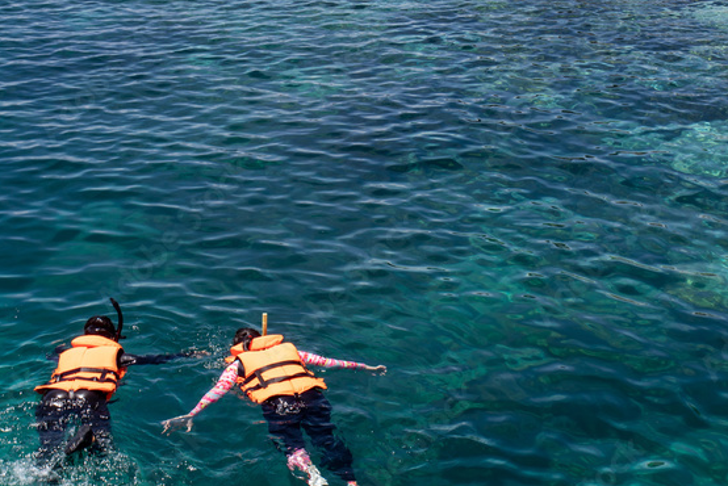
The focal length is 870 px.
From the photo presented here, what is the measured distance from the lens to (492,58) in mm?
25365

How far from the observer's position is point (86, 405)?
1216 cm

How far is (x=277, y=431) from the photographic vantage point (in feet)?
39.0

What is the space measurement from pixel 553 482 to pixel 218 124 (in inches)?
542

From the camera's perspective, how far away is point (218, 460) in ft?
39.0

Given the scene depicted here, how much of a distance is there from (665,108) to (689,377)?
10.8 m

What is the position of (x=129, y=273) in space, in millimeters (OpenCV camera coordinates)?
(-4248, 585, 16452)

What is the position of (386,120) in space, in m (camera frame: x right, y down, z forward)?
(0.61, -3.06, 21.96)

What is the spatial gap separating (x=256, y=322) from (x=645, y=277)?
23.0ft

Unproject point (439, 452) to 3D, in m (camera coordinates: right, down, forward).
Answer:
(1.05, 2.92, 11.88)

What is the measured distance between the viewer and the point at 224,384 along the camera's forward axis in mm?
12416

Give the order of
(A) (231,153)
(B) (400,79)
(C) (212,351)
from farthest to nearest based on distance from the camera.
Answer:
(B) (400,79) → (A) (231,153) → (C) (212,351)

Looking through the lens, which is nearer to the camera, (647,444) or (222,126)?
(647,444)

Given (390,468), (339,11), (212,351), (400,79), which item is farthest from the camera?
(339,11)

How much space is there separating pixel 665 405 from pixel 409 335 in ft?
14.1

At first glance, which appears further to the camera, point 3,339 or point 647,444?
point 3,339

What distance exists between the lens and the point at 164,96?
23.8 m

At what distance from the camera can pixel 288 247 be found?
1700cm

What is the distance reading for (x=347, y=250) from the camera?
16818 millimetres

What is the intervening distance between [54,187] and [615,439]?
13.3m

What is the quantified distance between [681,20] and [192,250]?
1901cm

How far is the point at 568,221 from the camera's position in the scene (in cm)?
1739
